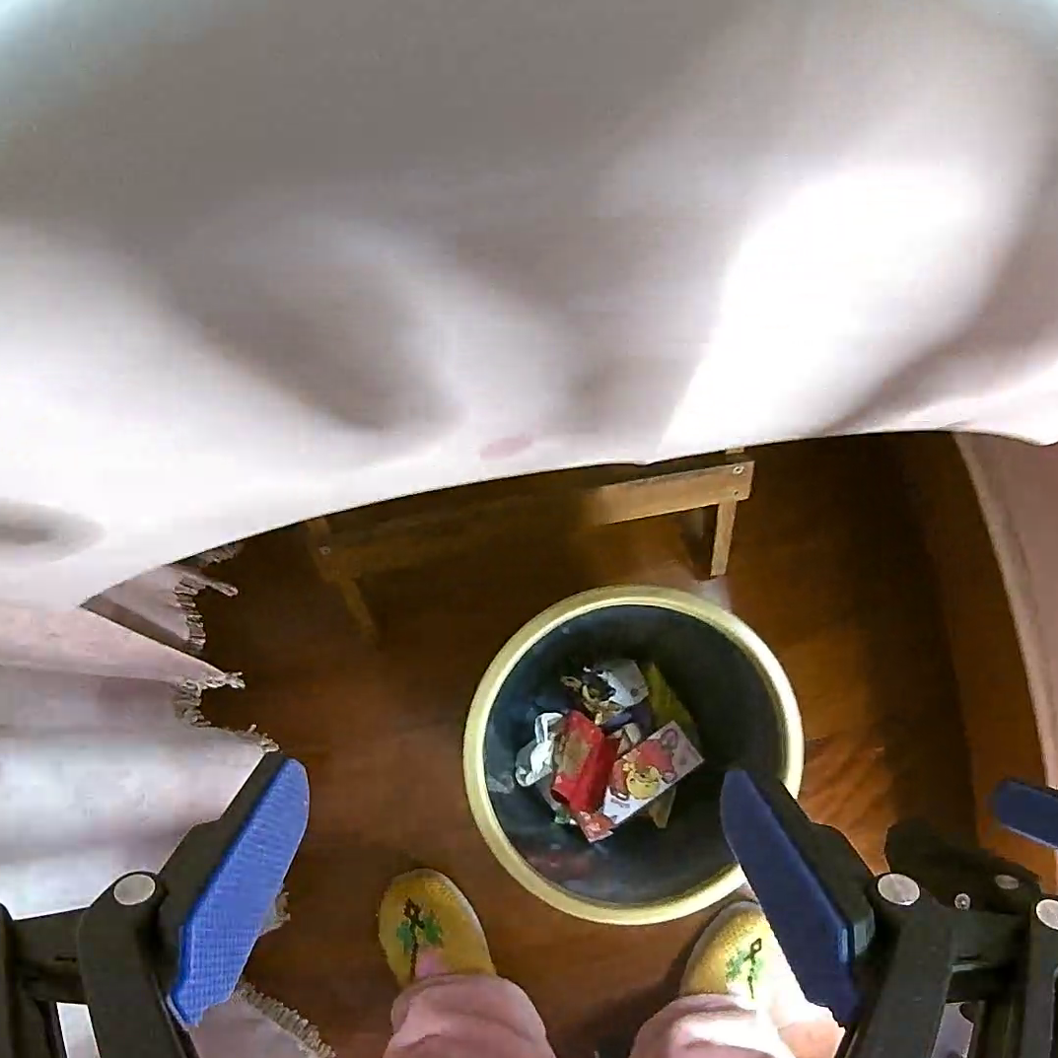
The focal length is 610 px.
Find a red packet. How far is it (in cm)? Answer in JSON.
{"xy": [584, 758], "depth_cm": 52.0}
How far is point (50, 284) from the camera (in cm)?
4.6
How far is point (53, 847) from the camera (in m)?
0.289
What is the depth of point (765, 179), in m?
0.053
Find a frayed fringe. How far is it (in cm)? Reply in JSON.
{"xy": [277, 1012], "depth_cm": 53.7}
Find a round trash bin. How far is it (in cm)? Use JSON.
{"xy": [644, 874], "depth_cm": 44.3}
